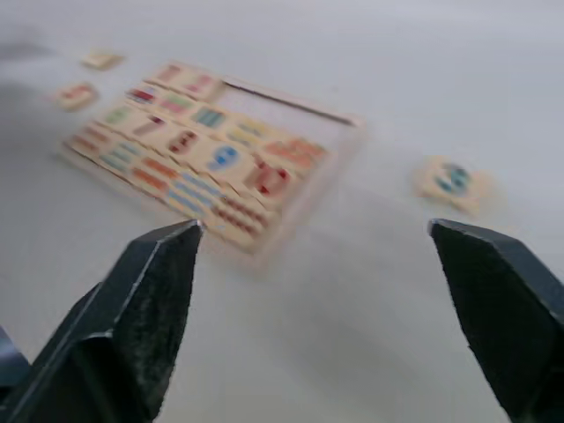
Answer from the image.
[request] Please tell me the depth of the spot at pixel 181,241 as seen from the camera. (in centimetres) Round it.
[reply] ~8cm
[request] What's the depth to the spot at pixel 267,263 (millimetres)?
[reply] ~184mm
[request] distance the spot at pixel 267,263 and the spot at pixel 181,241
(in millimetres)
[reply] ~104mm
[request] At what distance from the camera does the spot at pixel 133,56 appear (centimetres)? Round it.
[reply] ~34cm
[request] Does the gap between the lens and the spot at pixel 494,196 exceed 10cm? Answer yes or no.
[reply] Yes
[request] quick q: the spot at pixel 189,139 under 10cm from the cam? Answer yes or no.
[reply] No
